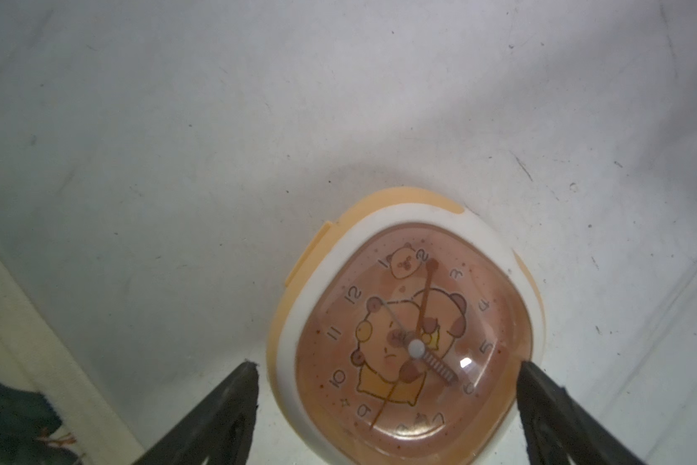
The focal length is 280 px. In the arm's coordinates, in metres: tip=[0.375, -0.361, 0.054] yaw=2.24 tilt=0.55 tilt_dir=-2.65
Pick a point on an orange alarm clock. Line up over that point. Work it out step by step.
Orange alarm clock: at (407, 333)
Where the gripper would land: (379, 371)
Gap right in the picture ~ 0.010 m
Gap up in the picture ~ 0.013 m
Picture right, in the arm's axes = (cos(yaw), sin(yaw)) = (cos(2.24), sin(2.24)) = (-0.620, 0.784)
Picture up, in the arm's axes = (-sin(yaw), cos(yaw)) = (-0.784, -0.620)
Move = gap right * picture right + gap up * picture up = 0.010 * (-0.620, 0.784) + 0.013 * (-0.784, -0.620) = (-0.016, 0.000) m
Target = tip + move = (0.375, -0.361) + (-0.016, 0.000) = (0.359, -0.361) m
Length of the move = sqrt((-0.016)**2 + 0.000**2) = 0.016 m
Lined up before moving (within 0.02 m)? 0.016 < 0.02, so yes
